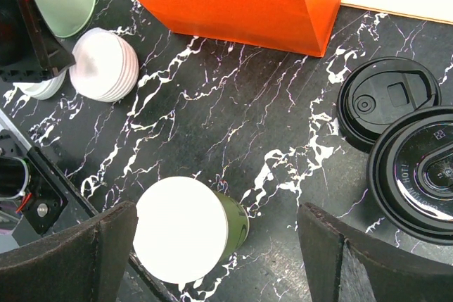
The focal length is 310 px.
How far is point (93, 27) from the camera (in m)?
0.472
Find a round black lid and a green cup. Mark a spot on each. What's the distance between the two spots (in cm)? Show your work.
Round black lid: pixel (448, 169), depth ≈ 18.2 cm
Green cup: pixel (67, 14), depth ≈ 45.2 cm
Gap across the image ≈ 44.3 cm
Depth gap = 45.2 - 18.2 = 27.0 cm
Total distance = √(gap across the image² + depth gap²) = √(44.3² + 27.0²) = 51.9 cm
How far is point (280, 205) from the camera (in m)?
0.335
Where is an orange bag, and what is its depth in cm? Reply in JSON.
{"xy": [286, 24], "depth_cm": 28.7}
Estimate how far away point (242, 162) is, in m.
0.357
